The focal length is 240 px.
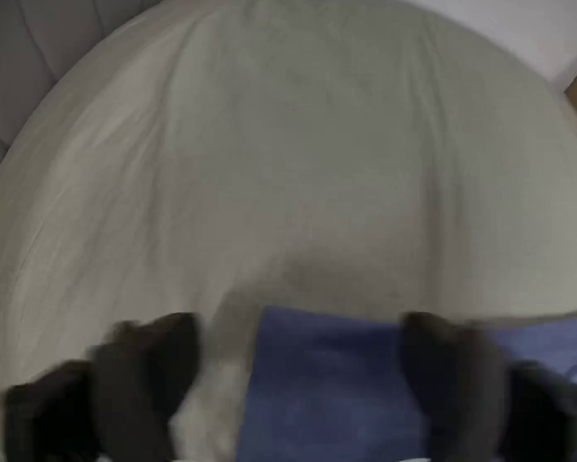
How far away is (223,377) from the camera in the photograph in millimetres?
107

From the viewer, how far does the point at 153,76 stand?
7.48 inches

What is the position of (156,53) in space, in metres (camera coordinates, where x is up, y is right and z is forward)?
(0.217, -0.169, 0.209)

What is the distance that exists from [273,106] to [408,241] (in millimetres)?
143

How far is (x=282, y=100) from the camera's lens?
0.175m

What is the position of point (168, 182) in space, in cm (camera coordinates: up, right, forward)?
(3.2, -8.2, 14.5)

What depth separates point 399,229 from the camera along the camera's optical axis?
0.453 ft

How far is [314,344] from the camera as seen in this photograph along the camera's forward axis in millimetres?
114

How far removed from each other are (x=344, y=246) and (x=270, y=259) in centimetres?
4.3

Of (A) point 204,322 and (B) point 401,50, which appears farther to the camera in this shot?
(B) point 401,50

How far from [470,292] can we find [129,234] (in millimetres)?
227

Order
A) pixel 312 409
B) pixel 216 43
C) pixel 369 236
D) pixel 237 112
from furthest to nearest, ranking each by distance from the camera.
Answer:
pixel 216 43
pixel 237 112
pixel 369 236
pixel 312 409

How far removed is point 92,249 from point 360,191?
18.8cm

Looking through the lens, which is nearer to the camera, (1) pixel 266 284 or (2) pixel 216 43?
(1) pixel 266 284

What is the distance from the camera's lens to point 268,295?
12.3 centimetres

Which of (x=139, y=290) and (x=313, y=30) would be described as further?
(x=313, y=30)

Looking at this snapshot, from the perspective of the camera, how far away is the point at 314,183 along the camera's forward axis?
0.147 metres

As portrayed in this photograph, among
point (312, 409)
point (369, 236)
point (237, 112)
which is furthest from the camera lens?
point (237, 112)

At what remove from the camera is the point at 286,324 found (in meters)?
0.118

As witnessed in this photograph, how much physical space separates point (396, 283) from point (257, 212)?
0.092 m

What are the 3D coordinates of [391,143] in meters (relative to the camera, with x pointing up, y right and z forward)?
(0.067, 0.080, 0.163)

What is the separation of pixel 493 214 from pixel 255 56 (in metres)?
0.272

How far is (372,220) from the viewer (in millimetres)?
140
